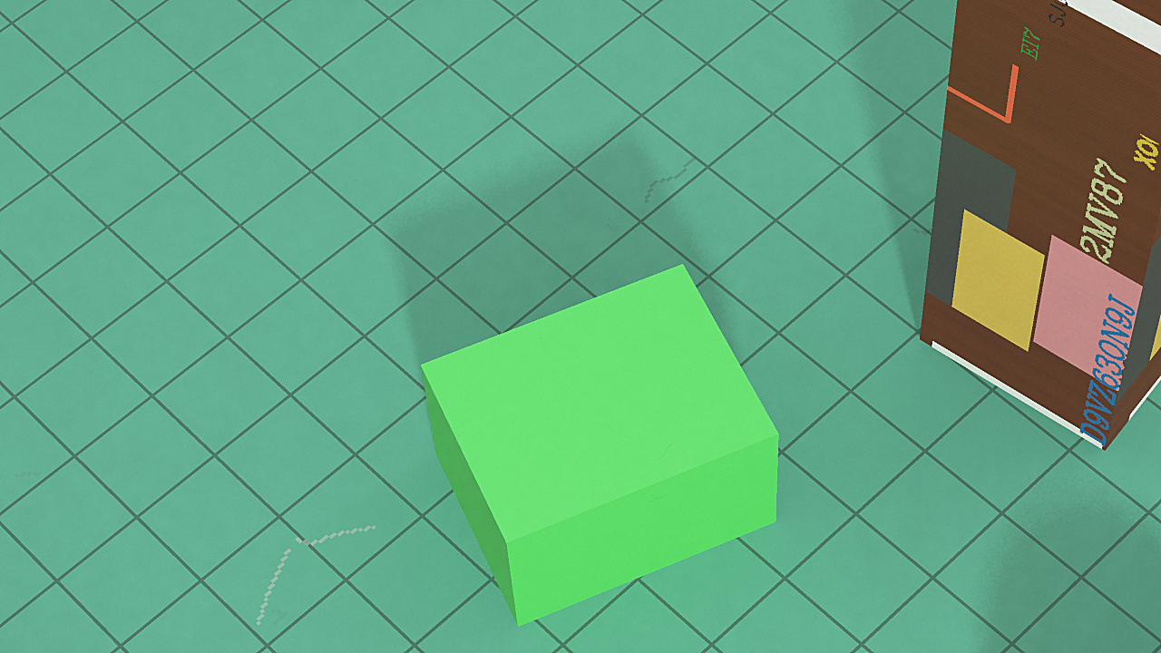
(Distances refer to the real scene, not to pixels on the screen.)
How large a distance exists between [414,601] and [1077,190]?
120mm

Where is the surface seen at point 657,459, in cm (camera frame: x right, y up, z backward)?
(1.1, -2.0, -39.9)

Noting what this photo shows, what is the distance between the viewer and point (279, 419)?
17.22 inches

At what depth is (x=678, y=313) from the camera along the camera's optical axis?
16.28 inches

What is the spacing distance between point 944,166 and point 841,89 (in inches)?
2.88

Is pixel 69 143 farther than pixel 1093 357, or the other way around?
pixel 69 143

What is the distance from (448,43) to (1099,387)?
136 mm

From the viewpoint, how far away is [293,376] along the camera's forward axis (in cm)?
44.2

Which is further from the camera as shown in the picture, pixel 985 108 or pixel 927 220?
pixel 927 220

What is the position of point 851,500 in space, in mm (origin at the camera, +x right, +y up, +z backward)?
(43, -27, -424)

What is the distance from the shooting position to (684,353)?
40.9 centimetres

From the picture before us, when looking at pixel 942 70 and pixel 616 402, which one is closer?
pixel 616 402

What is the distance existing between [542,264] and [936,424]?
0.072 metres

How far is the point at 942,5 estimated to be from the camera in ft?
1.573

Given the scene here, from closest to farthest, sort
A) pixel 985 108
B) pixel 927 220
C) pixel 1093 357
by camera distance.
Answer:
pixel 985 108
pixel 1093 357
pixel 927 220

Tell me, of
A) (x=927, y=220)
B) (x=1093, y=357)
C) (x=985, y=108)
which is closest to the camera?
(x=985, y=108)

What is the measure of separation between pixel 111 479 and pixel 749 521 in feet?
0.337

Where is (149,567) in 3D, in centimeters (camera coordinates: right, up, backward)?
(-6.8, -3.8, -42.3)

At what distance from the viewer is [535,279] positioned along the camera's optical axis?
451mm

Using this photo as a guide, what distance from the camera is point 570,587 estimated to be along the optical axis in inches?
16.20

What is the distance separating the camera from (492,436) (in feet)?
1.321

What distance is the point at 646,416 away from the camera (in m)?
0.403

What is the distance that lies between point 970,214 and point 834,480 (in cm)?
5.0
